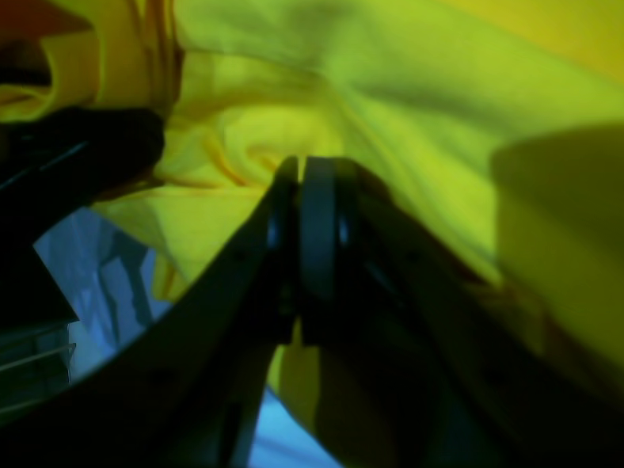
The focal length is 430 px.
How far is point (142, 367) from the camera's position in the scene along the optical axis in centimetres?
6.0

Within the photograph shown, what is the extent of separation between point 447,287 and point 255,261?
0.035 m

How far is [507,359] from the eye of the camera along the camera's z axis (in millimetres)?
61

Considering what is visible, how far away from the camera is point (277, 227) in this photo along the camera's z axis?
8.8cm

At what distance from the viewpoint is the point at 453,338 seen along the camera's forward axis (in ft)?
0.211

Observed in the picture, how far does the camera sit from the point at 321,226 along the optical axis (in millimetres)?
90

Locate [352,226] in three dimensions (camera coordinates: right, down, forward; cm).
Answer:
(0.8, -0.2, 8.9)

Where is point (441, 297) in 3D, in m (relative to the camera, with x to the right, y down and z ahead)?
(0.022, 0.011, 0.072)

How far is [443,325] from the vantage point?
2.63 inches

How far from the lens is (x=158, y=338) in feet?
0.214

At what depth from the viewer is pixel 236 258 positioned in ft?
0.268

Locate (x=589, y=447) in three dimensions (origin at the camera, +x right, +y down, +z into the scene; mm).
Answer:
(31, 24, 48)

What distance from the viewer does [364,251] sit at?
0.086 metres
